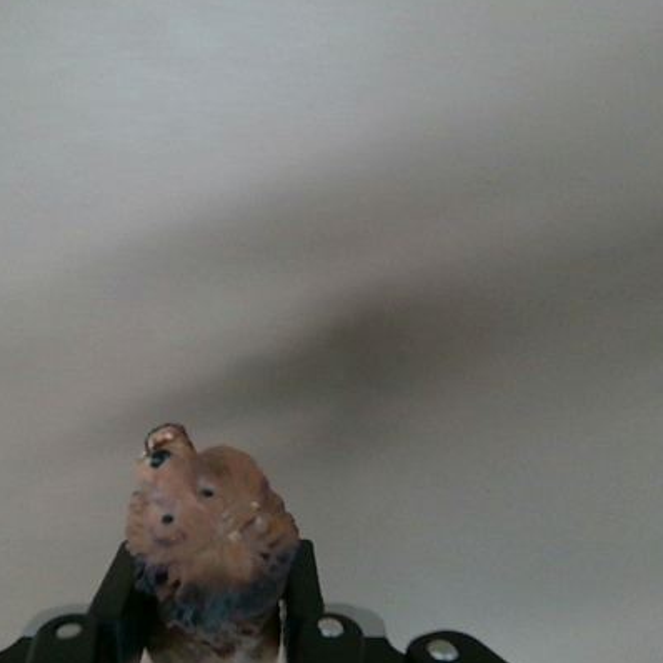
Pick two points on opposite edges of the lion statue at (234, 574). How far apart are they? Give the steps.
Real size ≈ 3.1 cm
Edges: (139, 574), (287, 574)
Apparent size = 287 − 139 = 148 px
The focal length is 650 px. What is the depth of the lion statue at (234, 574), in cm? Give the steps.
Distance from the camera = focal length × real size / apparent size = 650 × 3.1 / 148 = 13.6 cm
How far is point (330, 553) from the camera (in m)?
0.364
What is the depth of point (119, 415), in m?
0.341
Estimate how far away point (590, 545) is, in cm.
35.7
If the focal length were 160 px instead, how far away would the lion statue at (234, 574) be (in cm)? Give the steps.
Distance from the camera = focal length × real size / apparent size = 160 × 3.1 / 148 = 3.4 cm
